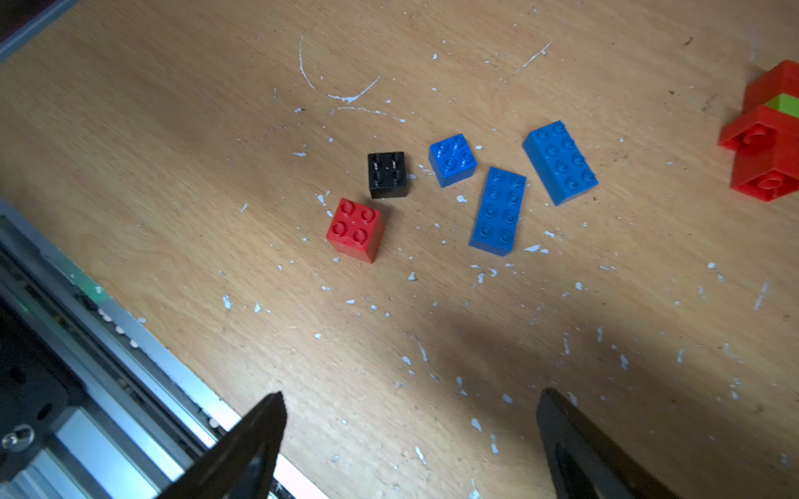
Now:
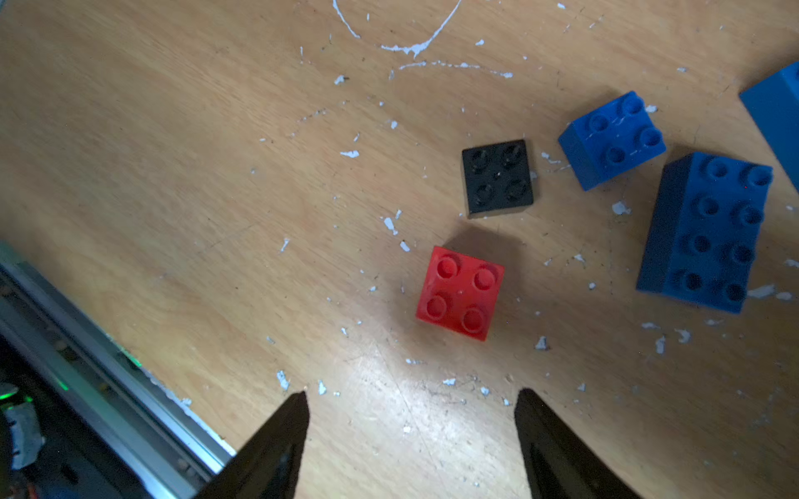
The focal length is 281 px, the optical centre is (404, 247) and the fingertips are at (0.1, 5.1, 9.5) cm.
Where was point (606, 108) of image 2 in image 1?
[448, 140]
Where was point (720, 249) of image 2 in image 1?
[500, 214]
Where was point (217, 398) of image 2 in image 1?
[169, 317]
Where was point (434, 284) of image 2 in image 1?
[337, 216]
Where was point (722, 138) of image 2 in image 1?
[514, 165]
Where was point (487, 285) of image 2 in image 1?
[370, 219]
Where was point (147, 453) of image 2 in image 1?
[99, 372]
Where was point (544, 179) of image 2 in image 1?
[419, 179]
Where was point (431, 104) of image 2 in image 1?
[355, 131]
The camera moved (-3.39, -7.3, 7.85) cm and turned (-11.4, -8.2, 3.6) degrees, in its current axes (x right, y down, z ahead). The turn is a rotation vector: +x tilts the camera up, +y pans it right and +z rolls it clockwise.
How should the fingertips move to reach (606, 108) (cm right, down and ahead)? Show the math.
In image 1: (448, 140)
Lens distortion: small
With the camera's turn undone = (448, 140) rotated by (11.4, 8.2, -3.6) degrees = (488, 60)
Parallax in x = 488 - 606 = -118 px
Pixels from centre = 488 - 404 = 84 px
Depth = (focal length × move right - pixels from centre × move ahead) / parallax = (281 × (-3.39) - 84 × 7.85) / (-118) = (-952.59 - 659.4) / (-118) = -1611.99 / (-118) = 13.7 cm
Right of the camera ≈ 9.9 cm
Down from the camera ≈ -6.3 cm
Offset = (right, down, depth) - fingertips = (9.9, -6.3, 13.7) - (0.1, 5.1, 9.5) = (9.8, -11.4, 4.2) cm
Between the fingers? no
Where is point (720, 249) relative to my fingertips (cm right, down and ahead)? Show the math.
In image 1: (500, 214)
Lens distortion: small
With the camera's turn undone = (500, 214) rotated by (11.4, 8.2, -3.6) degrees = (549, 143)
Parallax in x = 549 - 720 = -171 px
Pixels from centre = 549 - 404 = 145 px
Depth = (focal length × move right - pixels from centre × move ahead) / parallax = (281 × (-3.39) - 145 × 7.85) / (-171) = (-952.59 - 1138.25) / (-171) = -2090.84 / (-171) = 12.2 cm
Right of the camera = (x - centre x) × depth / focal length = (720 - 404) × 12.2 / 281 = 13.7 cm
Down from the camera = (y - centre y) × depth / focal length = (249 - 247) × 12.2 / 281 = 0.1 cm
Offset = (right, down, depth) - fingertips = (13.7, 0.1, 12.2) - (0.1, 5.1, 9.5) = (13.6, -5.0, 2.7) cm
Between the fingers? no
